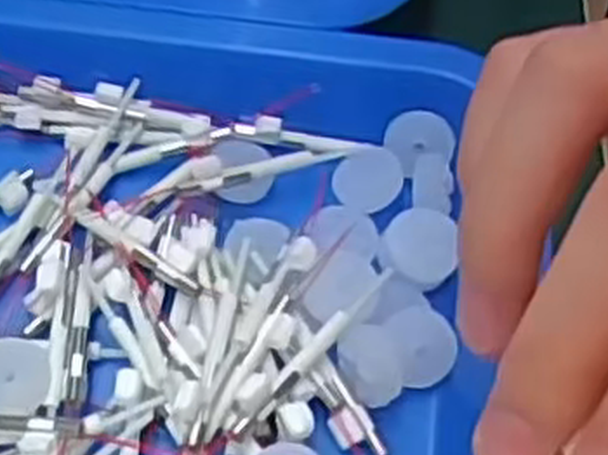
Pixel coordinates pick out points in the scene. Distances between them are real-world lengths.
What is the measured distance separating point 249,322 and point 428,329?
4.7 centimetres

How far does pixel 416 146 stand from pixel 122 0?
0.11m

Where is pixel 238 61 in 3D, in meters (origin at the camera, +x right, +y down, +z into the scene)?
(-0.020, -0.053, 0.334)

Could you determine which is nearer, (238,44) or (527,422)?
(527,422)

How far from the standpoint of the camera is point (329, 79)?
0.33m

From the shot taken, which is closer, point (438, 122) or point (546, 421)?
point (546, 421)

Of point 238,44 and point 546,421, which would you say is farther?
point 238,44

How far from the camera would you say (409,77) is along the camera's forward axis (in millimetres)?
329

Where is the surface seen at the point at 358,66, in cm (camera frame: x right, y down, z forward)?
(1.7, -5.0, 32.9)

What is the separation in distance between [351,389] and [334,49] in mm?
106

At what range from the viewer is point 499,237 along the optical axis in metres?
0.17

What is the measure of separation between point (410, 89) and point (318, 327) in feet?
0.27

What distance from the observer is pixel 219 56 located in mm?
334

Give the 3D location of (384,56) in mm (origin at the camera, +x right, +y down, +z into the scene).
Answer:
(25, -53, 331)

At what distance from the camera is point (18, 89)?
340mm

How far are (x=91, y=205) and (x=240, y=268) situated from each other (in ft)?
0.17

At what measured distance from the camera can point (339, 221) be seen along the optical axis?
1.062ft

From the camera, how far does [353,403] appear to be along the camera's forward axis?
0.944 ft

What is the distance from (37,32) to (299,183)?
97 millimetres

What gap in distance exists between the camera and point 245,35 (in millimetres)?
332

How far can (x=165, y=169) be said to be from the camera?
332 millimetres
